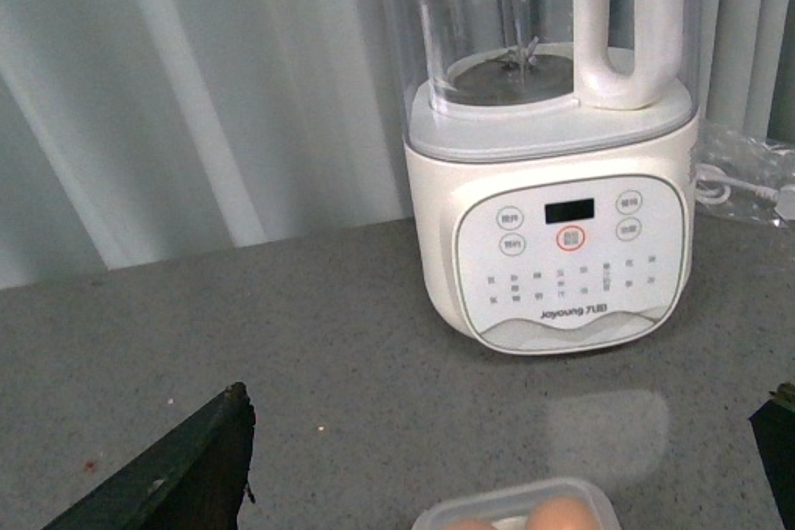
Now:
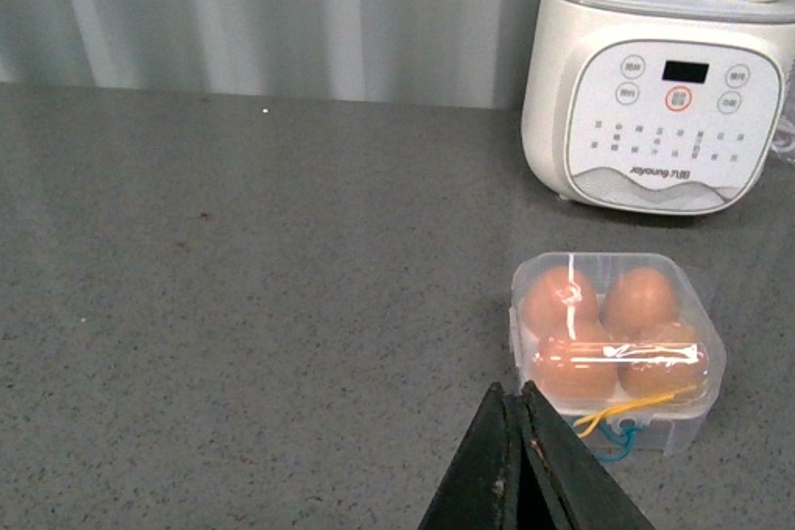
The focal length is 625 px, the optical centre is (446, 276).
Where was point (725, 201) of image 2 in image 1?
[655, 322]
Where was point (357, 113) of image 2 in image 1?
[260, 261]
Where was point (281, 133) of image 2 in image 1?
[178, 313]
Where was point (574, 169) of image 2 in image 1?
[479, 326]
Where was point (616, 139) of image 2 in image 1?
[515, 290]
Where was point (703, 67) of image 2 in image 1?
[588, 202]
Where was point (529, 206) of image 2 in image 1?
[447, 361]
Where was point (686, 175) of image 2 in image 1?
[603, 307]
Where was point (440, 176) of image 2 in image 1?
[349, 338]
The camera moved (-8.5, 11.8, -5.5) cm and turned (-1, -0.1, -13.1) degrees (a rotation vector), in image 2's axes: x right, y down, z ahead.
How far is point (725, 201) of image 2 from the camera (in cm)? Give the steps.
In image 1: (655, 322)
Lens distortion: small
With the camera's turn undone = (655, 322) rotated by (1, 0.1, 13.1) degrees = (641, 357)
Parallax in y = 357 - 201 = 156 px
Pixels from centre = 357 - 276 = 81 px
Depth = (focal length * move down - pixels from centre * move ahead) / parallax = (625 * 11.8 - 81 * (-5.5)) / 156 = (7375 - (-445.5)) / 156 = 7820.5 / 156 = 50.1 cm
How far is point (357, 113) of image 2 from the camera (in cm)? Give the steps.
In image 1: (260, 261)
Lens distortion: small
With the camera's turn undone = (260, 261) rotated by (1, 0.1, 13.1) degrees = (270, 209)
Parallax in y = 209 - 113 = 96 px
Pixels from centre = 209 - 276 = -67 px
Depth = (focal length * move down - pixels from centre * move ahead) / parallax = (625 * 11.8 - (-67) * (-5.5)) / 96 = (7375 - 368.5) / 96 = 7006.5 / 96 = 73.0 cm
